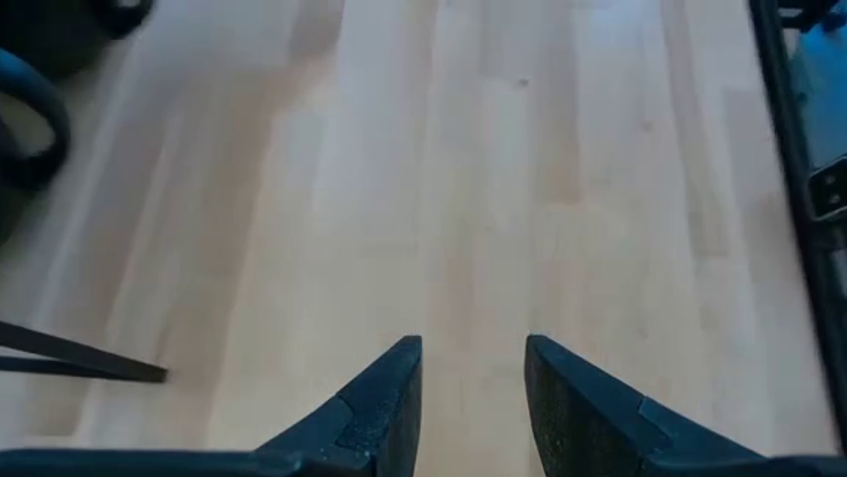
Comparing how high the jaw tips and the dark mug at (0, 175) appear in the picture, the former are lower.
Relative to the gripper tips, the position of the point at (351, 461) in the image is lower.
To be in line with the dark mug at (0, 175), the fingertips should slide 0.198 meters left.
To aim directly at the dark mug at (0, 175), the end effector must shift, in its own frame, up.
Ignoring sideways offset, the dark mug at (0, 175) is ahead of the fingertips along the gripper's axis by 0.111 meters.
